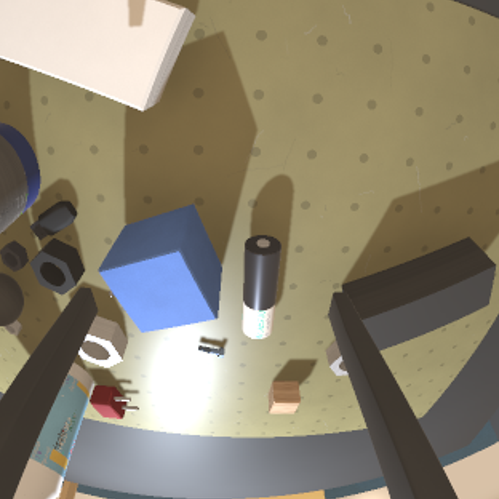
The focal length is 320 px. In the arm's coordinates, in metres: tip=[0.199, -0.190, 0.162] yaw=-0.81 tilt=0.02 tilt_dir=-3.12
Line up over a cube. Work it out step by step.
Cube: at (165, 271)
Spot straight below the gripper: (221, 209)
Offset right in the image ~ -0.023 m
Offset up in the image ~ -0.008 m
Image right, in the arm's axes = (cos(yaw), sin(yaw)) = (cos(-0.81), sin(-0.81)) = (0.689, -0.724)
Image up, in the arm's axes = (-sin(yaw), cos(yaw)) = (0.724, 0.689)
Move = offset right * image right + offset up * image up = -0.023 * (0.689, -0.724) + (-0.008) * (0.724, 0.689) = (-0.022, 0.011) m
Goal = tip + move = (0.199, -0.190) + (-0.022, 0.011) = (0.177, -0.179) m
Distance to move = sqrt((-0.022)**2 + 0.011**2) = 0.025 m
Lined up before moving (within 0.02 m)? 0.025 >= 0.02, so no
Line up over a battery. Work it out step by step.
Battery: at (259, 285)
Spot straight below the gripper: (221, 209)
Offset right in the image ~ 0.023 m
Offset up in the image ~ -0.038 m
Image right, in the arm's axes = (cos(yaw), sin(yaw)) = (cos(-0.81), sin(-0.81)) = (0.689, -0.724)
Image up, in the arm's axes = (-sin(yaw), cos(yaw)) = (0.724, 0.689)
Move = offset right * image right + offset up * image up = 0.023 * (0.689, -0.724) + (-0.038) * (0.724, 0.689) = (-0.012, -0.043) m
Goal = tip + move = (0.199, -0.190) + (-0.012, -0.043) = (0.187, -0.233) m
Distance to move = sqrt((-0.012)**2 + (-0.043)**2) = 0.045 m
Lined up before moving (within 0.02 m)? 0.045 >= 0.02, so no
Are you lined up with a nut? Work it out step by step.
Nut: at (64, 259)
Spot straight below the gripper: (221, 209)
Offset right in the image ~ -0.100 m
Offset up in the image ~ -0.030 m
Image right, in the arm's axes = (cos(yaw), sin(yaw)) = (cos(-0.81), sin(-0.81)) = (0.689, -0.724)
Image up, in the arm's axes = (-sin(yaw), cos(yaw)) = (0.724, 0.689)
Move = offset right * image right + offset up * image up = -0.100 * (0.689, -0.724) + (-0.030) * (0.724, 0.689) = (-0.091, 0.052) m
Goal = tip + move = (0.199, -0.190) + (-0.091, 0.052) = (0.108, -0.138) m
Distance to move = sqrt((-0.091)**2 + 0.052**2) = 0.105 m
Lined up (within 0.02 m)? 0.105 >= 0.02, so no
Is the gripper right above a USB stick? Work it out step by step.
USB stick: at (55, 219)
Spot straight below the gripper: (221, 209)
Offset right in the image ~ -0.103 m
Offset up in the image ~ -0.004 m
Image right, in the arm's axes = (cos(yaw), sin(yaw)) = (cos(-0.81), sin(-0.81)) = (0.689, -0.724)
Image up, in the arm's axes = (-sin(yaw), cos(yaw)) = (0.724, 0.689)
Move = offset right * image right + offset up * image up = -0.103 * (0.689, -0.724) + (-0.004) * (0.724, 0.689) = (-0.074, 0.072) m
Goal = tip + move = (0.199, -0.190) + (-0.074, 0.072) = (0.125, -0.118) m
Distance to move = sqrt((-0.074)**2 + 0.072**2) = 0.103 m
Lined up (within 0.02 m)? 0.103 >= 0.02, so no
